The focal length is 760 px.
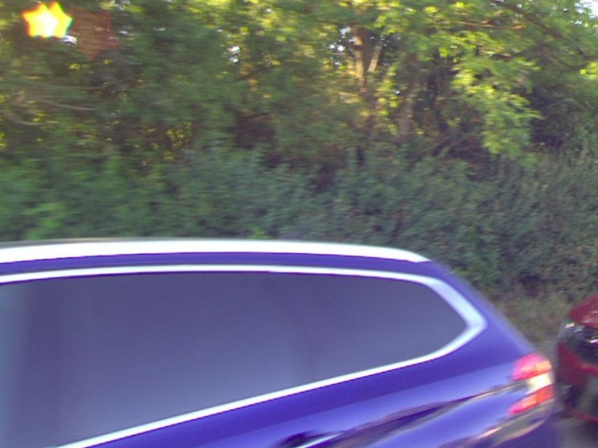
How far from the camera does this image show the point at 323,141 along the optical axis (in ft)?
24.7

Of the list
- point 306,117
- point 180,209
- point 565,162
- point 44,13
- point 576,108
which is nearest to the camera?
point 44,13

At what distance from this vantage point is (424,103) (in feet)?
31.6

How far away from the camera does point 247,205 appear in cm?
638

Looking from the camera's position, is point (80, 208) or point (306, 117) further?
point (306, 117)

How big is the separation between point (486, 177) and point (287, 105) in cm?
331

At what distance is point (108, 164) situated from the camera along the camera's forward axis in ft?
23.3

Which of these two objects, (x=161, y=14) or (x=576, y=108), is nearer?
(x=161, y=14)

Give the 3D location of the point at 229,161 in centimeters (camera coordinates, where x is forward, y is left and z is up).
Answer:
(777, 68, 61)

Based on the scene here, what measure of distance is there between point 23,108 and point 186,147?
131 centimetres

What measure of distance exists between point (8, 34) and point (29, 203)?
1.35 metres

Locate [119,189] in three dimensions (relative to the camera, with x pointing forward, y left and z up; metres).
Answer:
(6.35, 1.42, 0.28)

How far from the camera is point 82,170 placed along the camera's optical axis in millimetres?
6752

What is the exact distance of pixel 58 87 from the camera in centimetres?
707

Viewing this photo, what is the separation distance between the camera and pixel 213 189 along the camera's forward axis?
21.1ft

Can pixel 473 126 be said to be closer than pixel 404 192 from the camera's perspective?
No

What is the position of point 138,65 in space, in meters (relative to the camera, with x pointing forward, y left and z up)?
(6.20, 1.25, 1.21)

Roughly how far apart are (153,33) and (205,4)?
515 mm

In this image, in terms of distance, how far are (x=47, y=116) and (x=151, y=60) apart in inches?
55.9

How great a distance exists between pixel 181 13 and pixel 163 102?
1.49 meters

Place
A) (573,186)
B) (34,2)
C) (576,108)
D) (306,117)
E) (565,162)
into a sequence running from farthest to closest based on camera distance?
(576,108)
(565,162)
(573,186)
(306,117)
(34,2)

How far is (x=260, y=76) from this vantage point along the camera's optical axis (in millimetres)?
6928

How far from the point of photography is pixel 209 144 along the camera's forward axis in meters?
7.15
